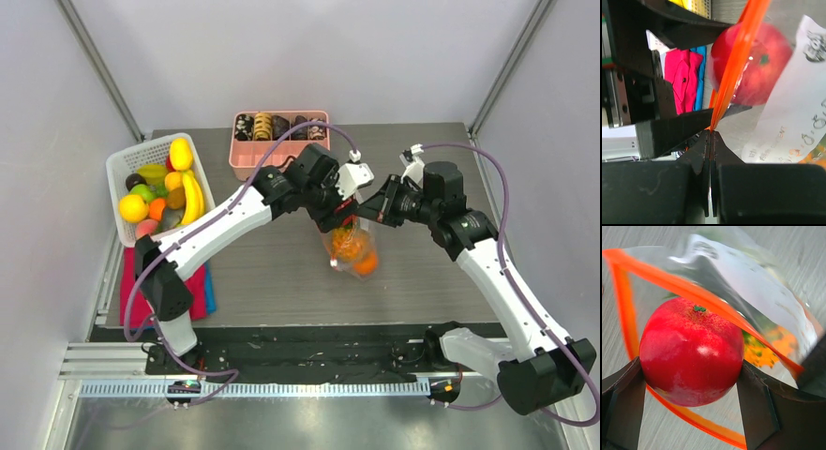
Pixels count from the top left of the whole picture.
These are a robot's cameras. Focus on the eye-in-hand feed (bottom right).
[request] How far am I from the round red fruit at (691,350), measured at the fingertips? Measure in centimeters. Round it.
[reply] 5 cm
